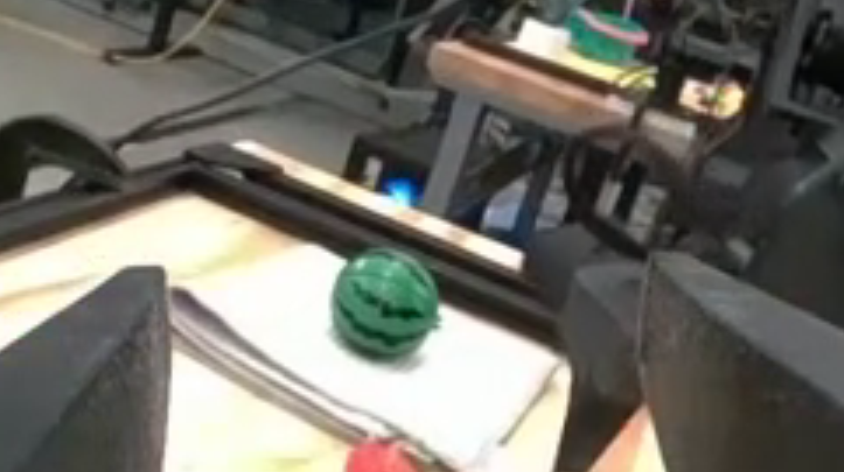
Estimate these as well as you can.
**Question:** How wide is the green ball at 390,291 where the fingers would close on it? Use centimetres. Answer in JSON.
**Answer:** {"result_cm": 5.6}

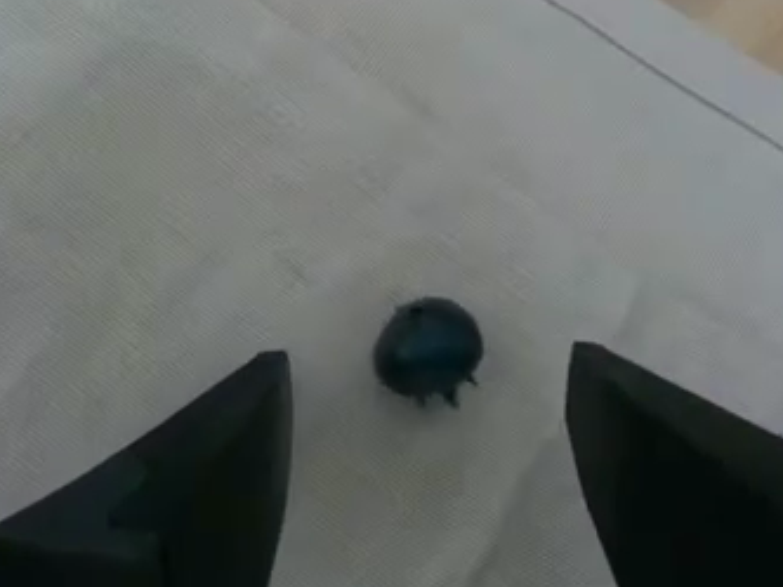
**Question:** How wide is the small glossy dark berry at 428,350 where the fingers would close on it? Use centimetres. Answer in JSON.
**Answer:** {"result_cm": 1.4}

